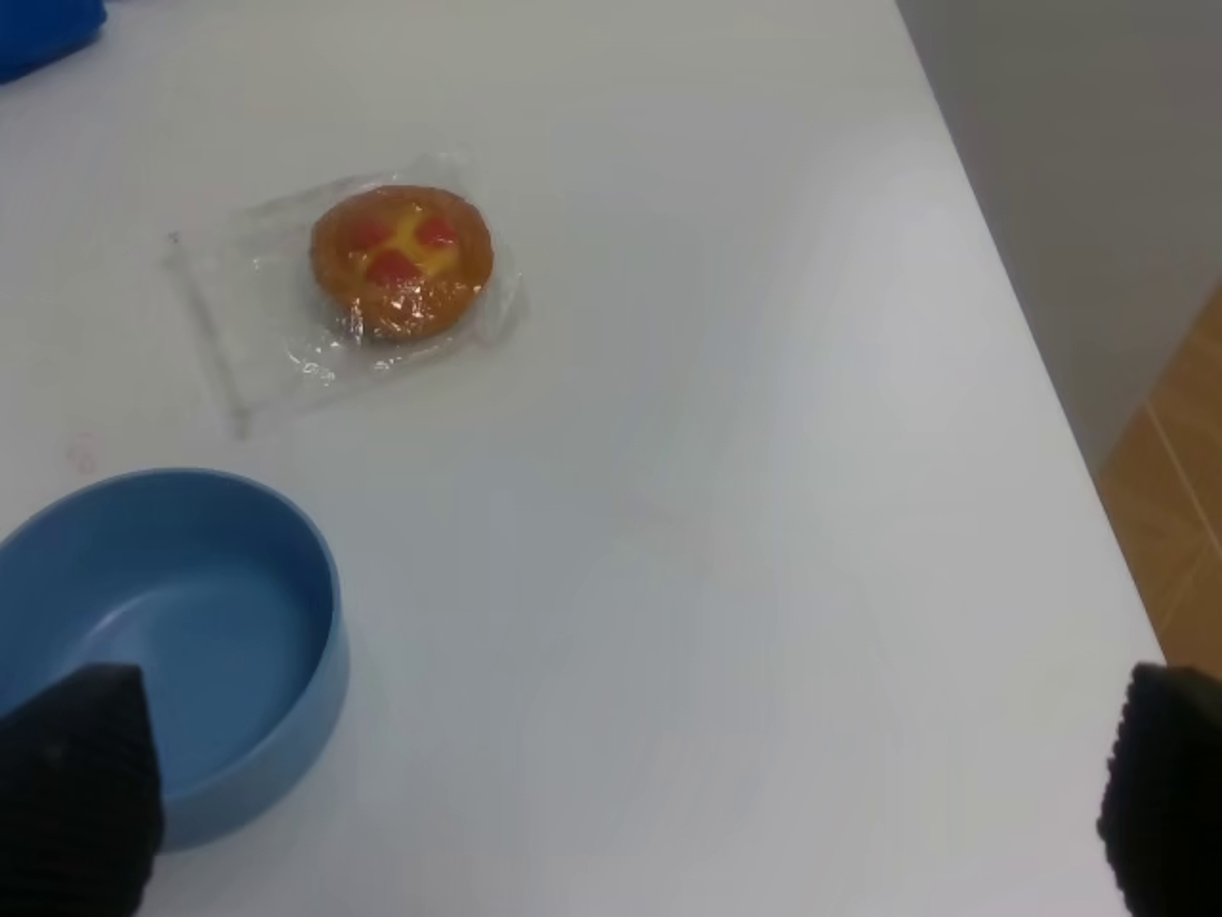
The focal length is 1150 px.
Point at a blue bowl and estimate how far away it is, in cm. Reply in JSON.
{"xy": [174, 633], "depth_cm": 38.8}
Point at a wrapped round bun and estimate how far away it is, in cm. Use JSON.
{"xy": [401, 256], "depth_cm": 45.9}
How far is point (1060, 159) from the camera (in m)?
0.847
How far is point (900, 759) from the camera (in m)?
0.375
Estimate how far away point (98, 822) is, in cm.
9.9
